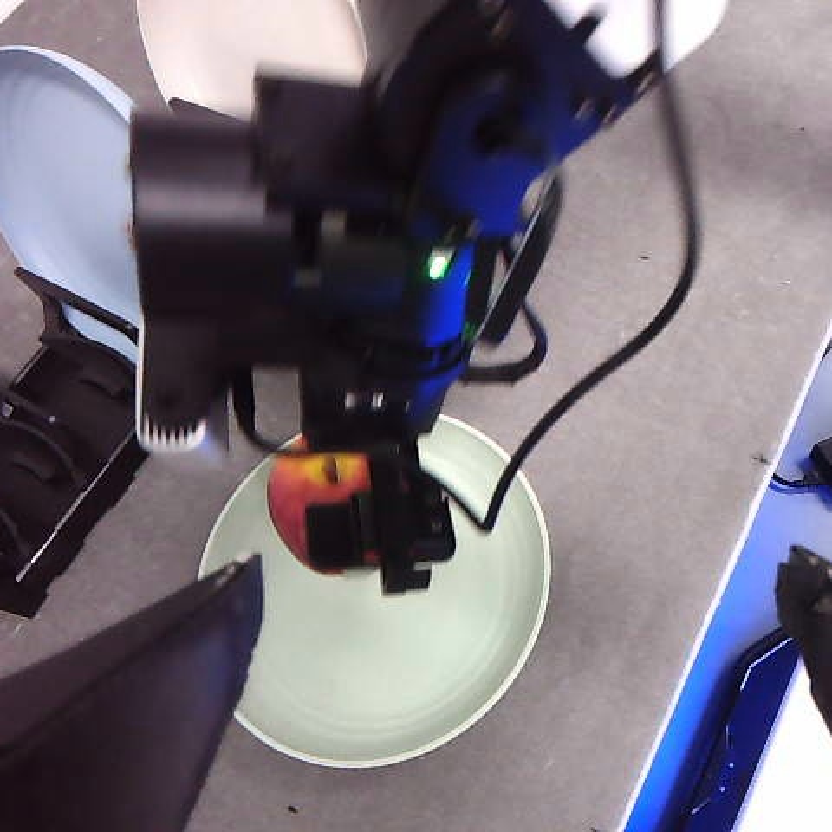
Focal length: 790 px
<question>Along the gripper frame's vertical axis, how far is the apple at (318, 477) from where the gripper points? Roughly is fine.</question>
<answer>down 7 centimetres</answer>
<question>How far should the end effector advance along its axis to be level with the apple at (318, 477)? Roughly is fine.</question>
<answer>approx. 20 centimetres</answer>
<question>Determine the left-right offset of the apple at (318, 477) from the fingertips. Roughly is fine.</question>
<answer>left 9 centimetres</answer>
